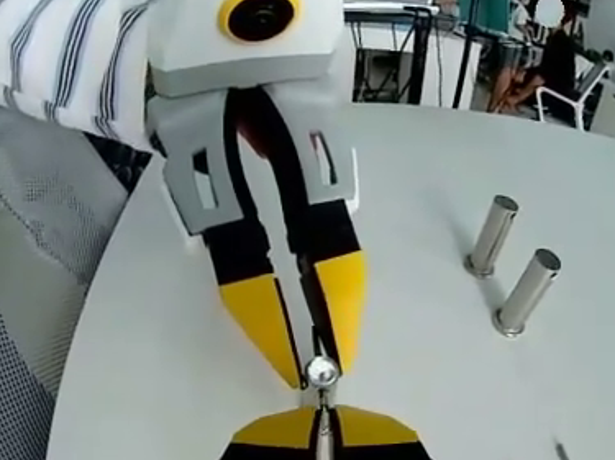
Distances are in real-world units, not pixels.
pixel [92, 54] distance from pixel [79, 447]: 23 cm
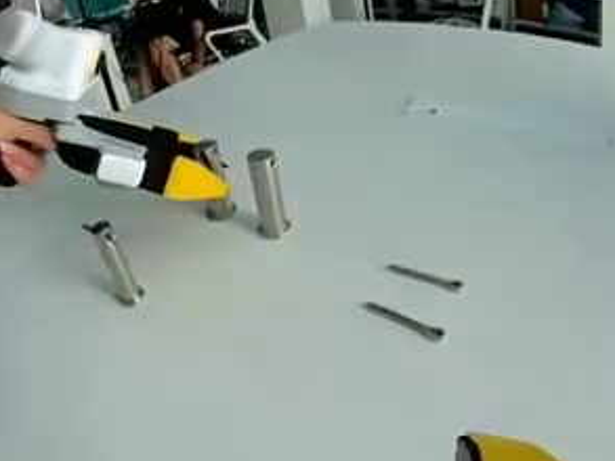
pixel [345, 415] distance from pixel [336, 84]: 52 cm
